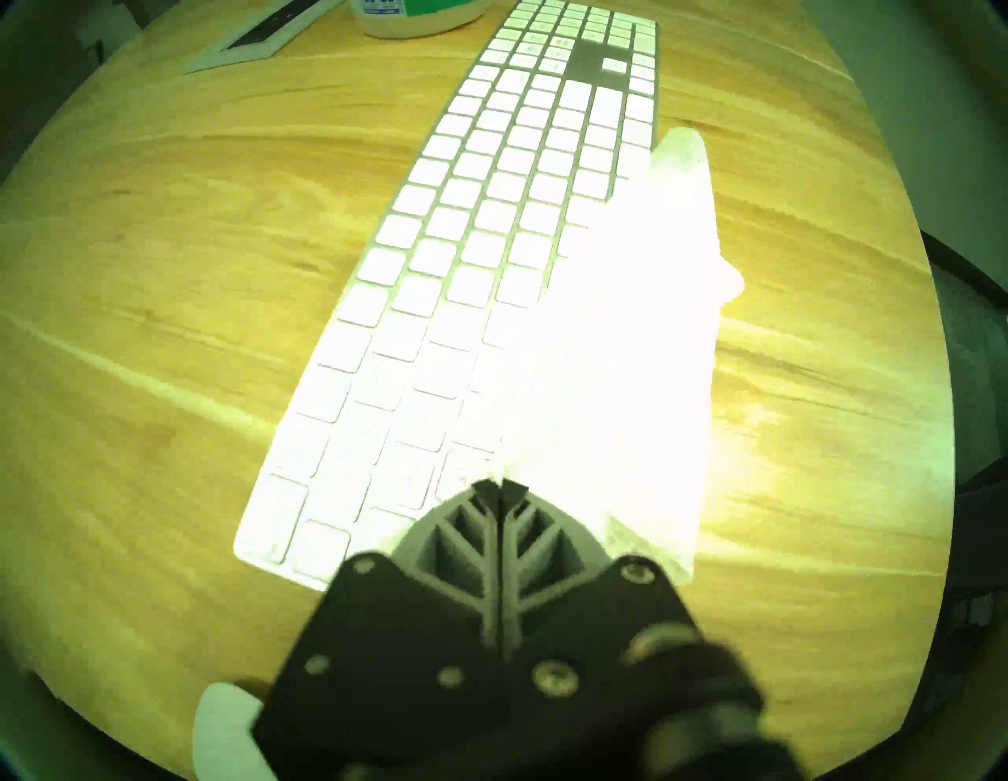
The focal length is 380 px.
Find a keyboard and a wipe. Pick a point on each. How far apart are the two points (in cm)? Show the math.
Keyboard: pixel (390, 427), depth ≈ 13.3 cm
Wipe: pixel (603, 386), depth ≈ 13.7 cm
Gap in the image plane ≈ 7.7 cm
Depth gap = 13.7 - 13.3 = 0.4 cm
Distance = √(gap in the image plane² + depth gap²) = √(7.7² + 0.4²) = 7.7 cm
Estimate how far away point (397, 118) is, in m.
0.202
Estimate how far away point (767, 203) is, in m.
0.175
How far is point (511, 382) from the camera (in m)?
0.138
